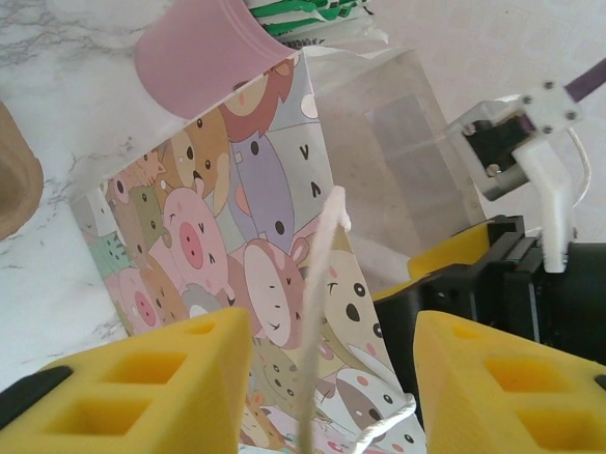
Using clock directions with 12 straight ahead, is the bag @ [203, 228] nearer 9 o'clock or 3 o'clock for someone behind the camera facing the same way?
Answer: 9 o'clock
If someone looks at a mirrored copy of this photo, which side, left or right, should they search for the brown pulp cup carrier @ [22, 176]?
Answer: right
